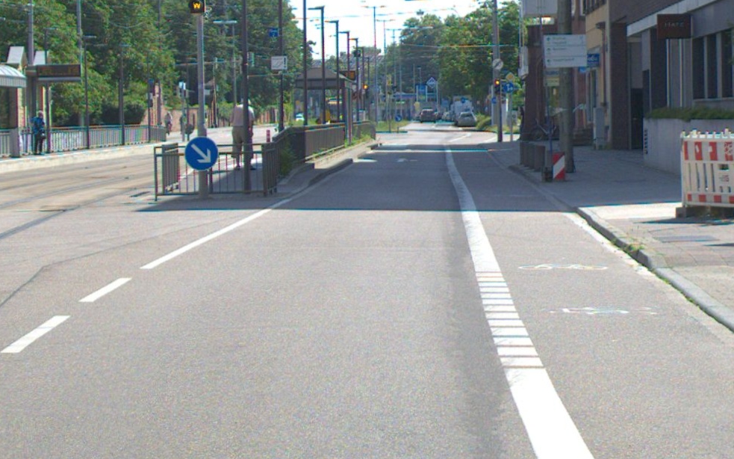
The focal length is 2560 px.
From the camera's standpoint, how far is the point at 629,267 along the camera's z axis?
2559 centimetres

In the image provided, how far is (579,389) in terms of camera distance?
14.8m

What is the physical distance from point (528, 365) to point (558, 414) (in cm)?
236

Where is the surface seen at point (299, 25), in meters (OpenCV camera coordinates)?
(-1.53, -4.59, 57.96)

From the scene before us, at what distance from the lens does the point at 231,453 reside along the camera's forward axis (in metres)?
12.0

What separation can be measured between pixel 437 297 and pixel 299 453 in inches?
379

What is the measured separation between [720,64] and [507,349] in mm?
45198

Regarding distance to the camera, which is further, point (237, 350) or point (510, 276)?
point (510, 276)

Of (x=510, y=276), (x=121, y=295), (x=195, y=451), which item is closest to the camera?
(x=195, y=451)

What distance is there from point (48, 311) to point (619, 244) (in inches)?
447

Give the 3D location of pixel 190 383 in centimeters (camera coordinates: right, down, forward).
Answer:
(-102, 88, 1482)

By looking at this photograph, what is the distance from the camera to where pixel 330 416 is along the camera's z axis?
13.3 m

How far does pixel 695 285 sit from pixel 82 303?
5.78 metres

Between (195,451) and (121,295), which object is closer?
(195,451)

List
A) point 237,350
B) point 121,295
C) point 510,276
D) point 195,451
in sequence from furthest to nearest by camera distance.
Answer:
point 510,276 > point 121,295 > point 237,350 > point 195,451

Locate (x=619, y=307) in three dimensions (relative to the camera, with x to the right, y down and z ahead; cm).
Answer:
(203, 62, 2055)

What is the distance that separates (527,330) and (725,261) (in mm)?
7677

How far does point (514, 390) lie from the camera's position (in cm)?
1461

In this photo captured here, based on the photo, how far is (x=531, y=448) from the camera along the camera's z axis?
39.4ft

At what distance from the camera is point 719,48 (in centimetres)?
6134

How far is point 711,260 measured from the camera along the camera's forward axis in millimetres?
25814

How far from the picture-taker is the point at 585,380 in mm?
15092
